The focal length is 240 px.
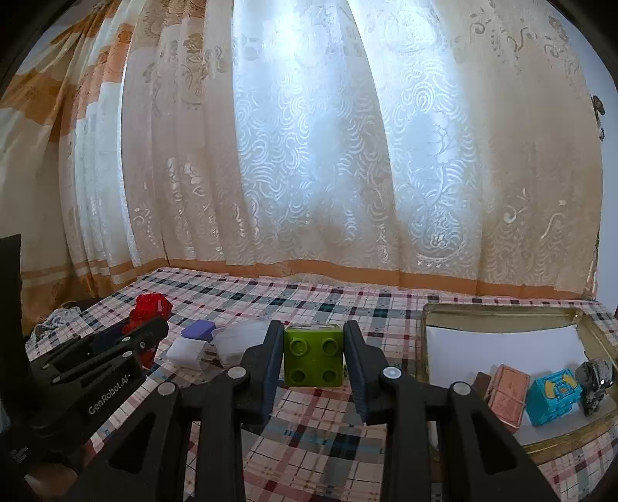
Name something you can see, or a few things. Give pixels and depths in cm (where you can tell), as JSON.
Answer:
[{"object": "clear container", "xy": [240, 341]}, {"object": "pink block", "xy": [507, 396]}, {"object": "gold tin tray", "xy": [502, 315], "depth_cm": 23.2}, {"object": "white adapter", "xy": [187, 351], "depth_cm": 24.2}, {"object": "blue cube", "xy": [552, 396]}, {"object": "purple block", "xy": [199, 329], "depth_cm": 28.7}]

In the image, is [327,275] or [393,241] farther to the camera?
[327,275]

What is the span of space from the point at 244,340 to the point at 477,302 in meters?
0.371

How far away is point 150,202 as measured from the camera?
52.0cm

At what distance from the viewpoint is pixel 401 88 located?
10.63 inches

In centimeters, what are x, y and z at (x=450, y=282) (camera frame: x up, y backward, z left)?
(-2.8, -36.8, -24.4)

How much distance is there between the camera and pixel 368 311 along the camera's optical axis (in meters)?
0.353

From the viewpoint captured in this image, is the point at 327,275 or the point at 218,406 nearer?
the point at 218,406

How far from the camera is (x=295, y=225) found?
17.76 inches

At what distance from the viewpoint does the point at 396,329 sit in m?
0.303

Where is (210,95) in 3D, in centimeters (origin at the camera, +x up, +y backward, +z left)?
(33.9, -35.0, 20.1)

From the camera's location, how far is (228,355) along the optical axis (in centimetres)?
24.5

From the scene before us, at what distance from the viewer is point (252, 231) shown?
0.454 metres

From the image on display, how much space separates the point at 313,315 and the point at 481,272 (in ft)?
1.006

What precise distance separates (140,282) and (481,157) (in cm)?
77.9

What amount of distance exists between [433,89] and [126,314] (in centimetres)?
66.3

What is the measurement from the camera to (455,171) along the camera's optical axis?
28.8 cm

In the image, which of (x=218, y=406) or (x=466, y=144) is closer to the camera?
(x=218, y=406)
